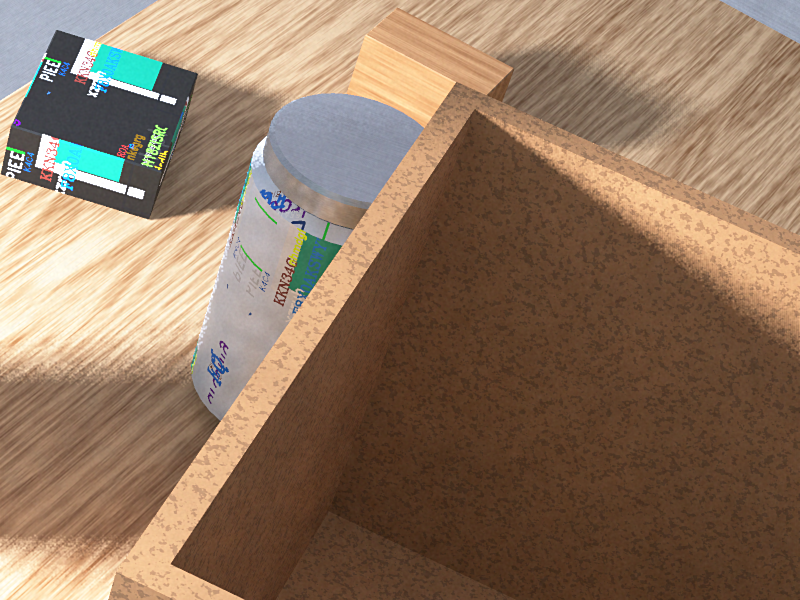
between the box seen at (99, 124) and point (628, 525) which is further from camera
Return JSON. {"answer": "box seen at (99, 124)"}
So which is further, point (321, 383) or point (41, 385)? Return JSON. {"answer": "point (41, 385)"}
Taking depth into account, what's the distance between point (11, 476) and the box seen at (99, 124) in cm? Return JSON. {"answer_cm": 21.5}
